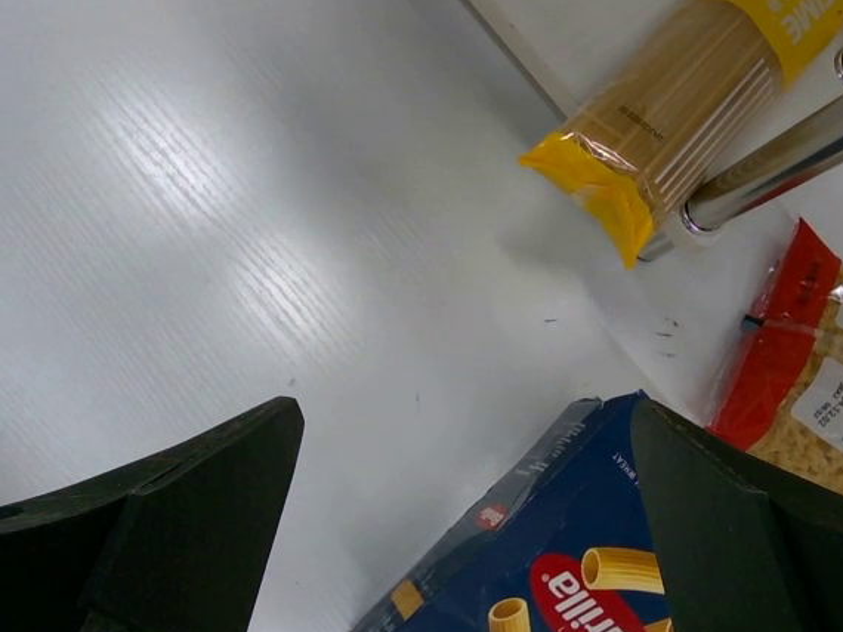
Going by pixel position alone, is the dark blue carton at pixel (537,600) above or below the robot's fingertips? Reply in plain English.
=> The dark blue carton at pixel (537,600) appears below the robot's fingertips in the shot.
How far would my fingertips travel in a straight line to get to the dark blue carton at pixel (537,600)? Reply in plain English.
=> Measured from the fingertips, the dark blue carton at pixel (537,600) is 16.9 centimetres away.
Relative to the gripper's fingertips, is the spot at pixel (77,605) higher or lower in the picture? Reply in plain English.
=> The spot at pixel (77,605) is lower in the picture.
